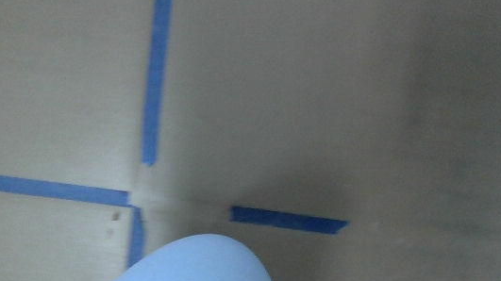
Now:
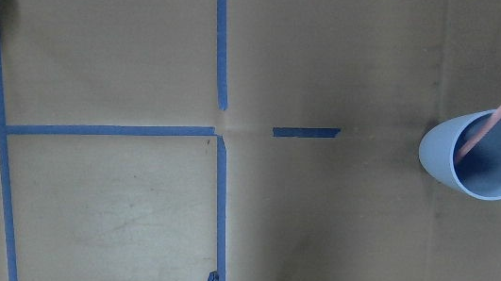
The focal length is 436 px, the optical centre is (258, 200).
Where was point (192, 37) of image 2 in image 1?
[100, 30]
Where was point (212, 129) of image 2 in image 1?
[126, 196]
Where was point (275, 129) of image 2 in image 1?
[235, 209]
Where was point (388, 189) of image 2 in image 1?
out of view
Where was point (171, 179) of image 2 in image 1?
[48, 270]
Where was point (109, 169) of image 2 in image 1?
out of view
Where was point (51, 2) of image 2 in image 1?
out of view
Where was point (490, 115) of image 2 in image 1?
out of view
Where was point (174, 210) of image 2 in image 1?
out of view
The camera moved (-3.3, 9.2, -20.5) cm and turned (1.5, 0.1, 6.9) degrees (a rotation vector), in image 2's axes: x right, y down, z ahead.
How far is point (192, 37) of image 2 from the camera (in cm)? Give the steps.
Match in image 1: (100, 30)
Lens distortion: small
With the camera's turn undone = (100, 30) rotated by (-1.5, -0.1, -6.9) degrees = (82, 63)
Parallax in x = 82 - 192 = -110 px
Pixels from centre = 82 - 258 = -176 px
Depth = (focal length × move right - pixels from centre × move ahead) / parallax = (436 × (-3.3) - (-176) × (-20.5)) / (-110) = (-1438.8 - 3608) / (-110) = -5046.8 / (-110) = 45.9 cm
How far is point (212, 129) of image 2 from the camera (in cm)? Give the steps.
Match in image 1: (126, 196)
Lens distortion: small
With the camera's turn undone = (126, 196) rotated by (-1.5, -0.1, -6.9) degrees = (126, 223)
Parallax in y = 223 - 129 = 94 px
Pixels from centre = 223 - 200 = 23 px
Depth = (focal length × move down - pixels from centre × move ahead) / parallax = (436 × 9.2 - 23 × (-20.5)) / 94 = (4011.2 - (-471.5)) / 94 = 4482.7 / 94 = 47.7 cm
